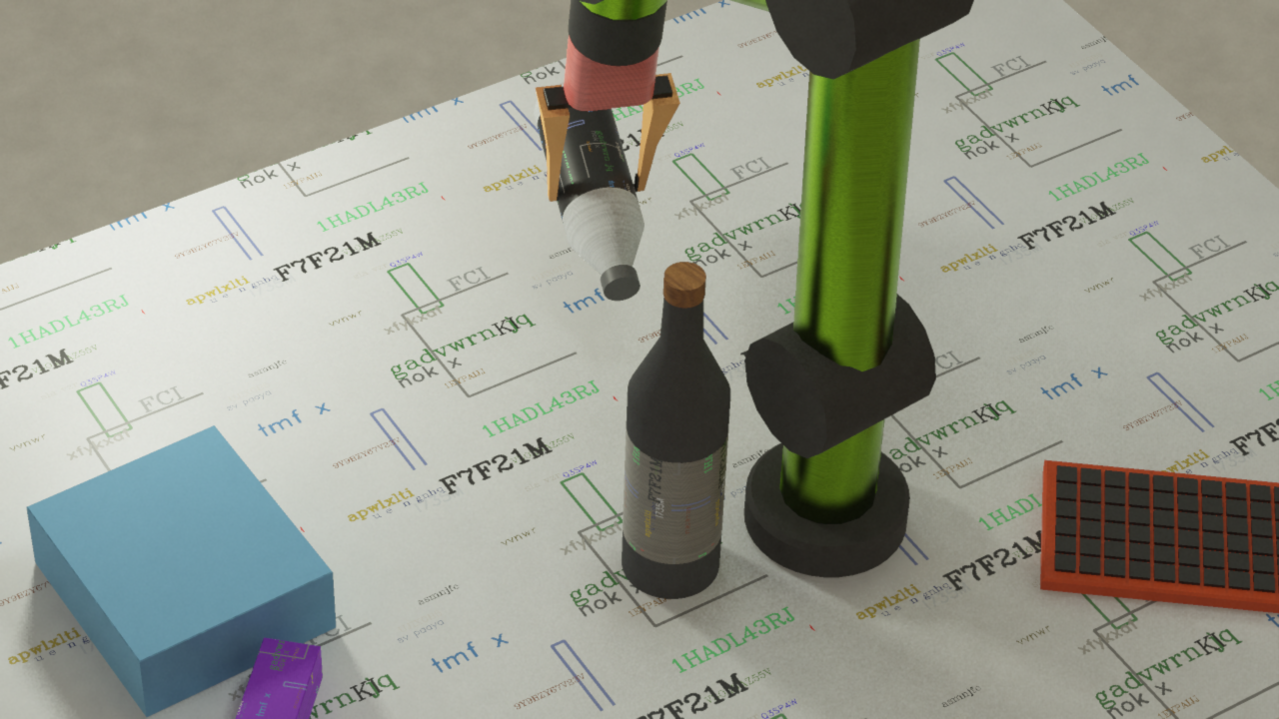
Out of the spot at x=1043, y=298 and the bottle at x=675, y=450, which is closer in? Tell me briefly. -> The closer one is the bottle at x=675, y=450.
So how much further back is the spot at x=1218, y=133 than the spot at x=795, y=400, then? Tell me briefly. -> Roughly 1.61 meters.
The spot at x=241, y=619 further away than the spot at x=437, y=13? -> no
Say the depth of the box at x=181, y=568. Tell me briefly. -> Close to 2.32 meters.
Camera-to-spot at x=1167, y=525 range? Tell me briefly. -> The camera is 2.44 meters from the spot at x=1167, y=525.
